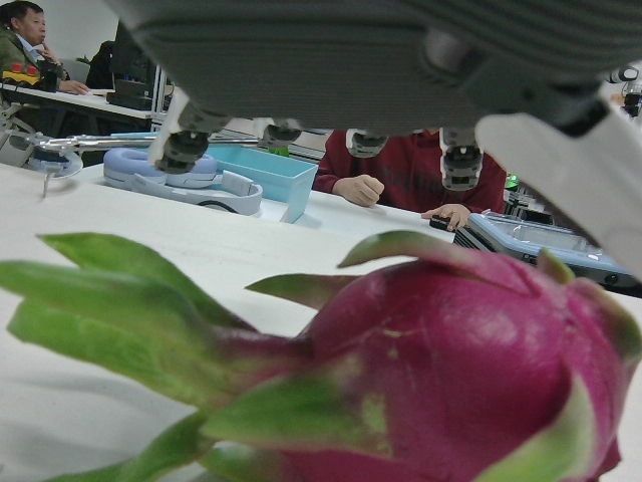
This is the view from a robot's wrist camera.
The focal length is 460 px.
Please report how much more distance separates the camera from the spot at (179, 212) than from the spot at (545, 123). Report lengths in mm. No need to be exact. 422 mm.
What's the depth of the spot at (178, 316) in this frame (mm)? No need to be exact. 132 mm.
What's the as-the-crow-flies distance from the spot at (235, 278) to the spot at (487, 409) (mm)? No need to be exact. 289 mm.
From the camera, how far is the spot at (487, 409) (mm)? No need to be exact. 98 mm.
